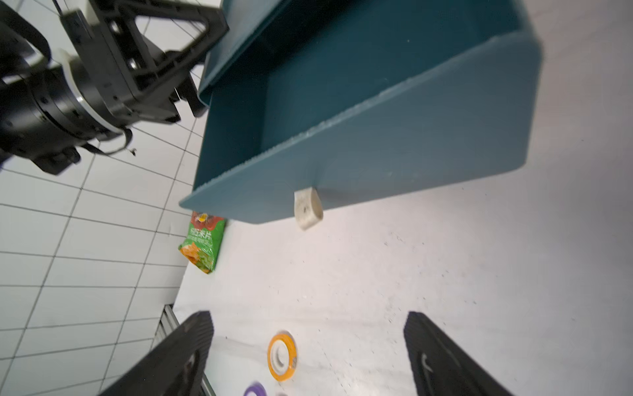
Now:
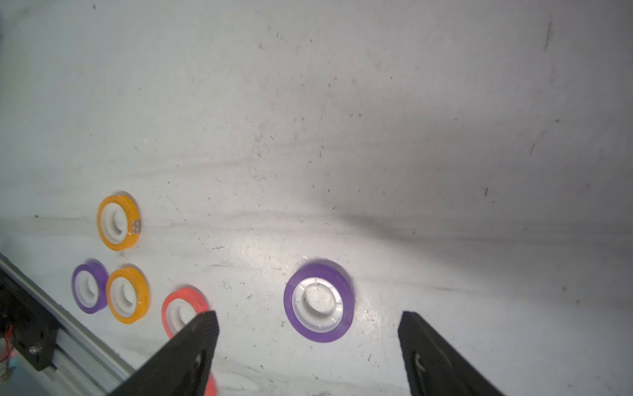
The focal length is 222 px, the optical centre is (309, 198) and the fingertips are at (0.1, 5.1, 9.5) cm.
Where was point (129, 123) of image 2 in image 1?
[295, 282]
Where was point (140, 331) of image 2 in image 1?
out of view
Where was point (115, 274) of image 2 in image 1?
out of view
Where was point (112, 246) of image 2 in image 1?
[276, 376]
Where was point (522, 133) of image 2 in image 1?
out of view
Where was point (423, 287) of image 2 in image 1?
out of view
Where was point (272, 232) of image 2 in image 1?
out of view
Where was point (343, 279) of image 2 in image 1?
out of view
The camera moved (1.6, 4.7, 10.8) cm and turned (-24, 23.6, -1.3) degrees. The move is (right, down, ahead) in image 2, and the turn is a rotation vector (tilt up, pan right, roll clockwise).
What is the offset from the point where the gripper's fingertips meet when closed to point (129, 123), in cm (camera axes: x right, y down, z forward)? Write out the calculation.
Match in image 1: (295, 282)
Lens distortion: small
Corrected for the turn = (295, 282) rotated by (24, -23.6, 1.3) degrees = (197, 186)
Disparity in x = 197 − 129 = 68 px
Pixels from centre = 197 − 309 = -112 px
Depth = (focal length × move right − pixels from centre × move ahead) ÷ disparity = (222 × 1.6 − (-112) × 10.8) ÷ 68 = (355.2 − (-1209.6)) ÷ 68 = 1564.8 ÷ 68 = 23.0 cm
Right of the camera ≈ -18.7 cm
Down from the camera ≈ -7.2 cm
Offset = (right, down, depth) − fingertips = (-18.7, -7.2, 23.0) − (0.1, 5.1, 9.5) = (-18.8, -12.3, 13.5) cm
Would the fingertips close on that exact spot? no
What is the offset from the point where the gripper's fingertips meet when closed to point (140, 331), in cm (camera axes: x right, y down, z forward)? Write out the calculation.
Match in image 1: out of view, so can't triangulate
Depth ≈ 23.8 cm
Right of the camera ≈ -18.1 cm
Down from the camera ≈ 13.4 cm
Offset = (right, down, depth) − fingertips = (-18.1, 13.4, 23.8) − (0.1, 5.1, 9.5) = (-18.2, 8.3, 14.3) cm
Would the fingertips close on that exact spot? no
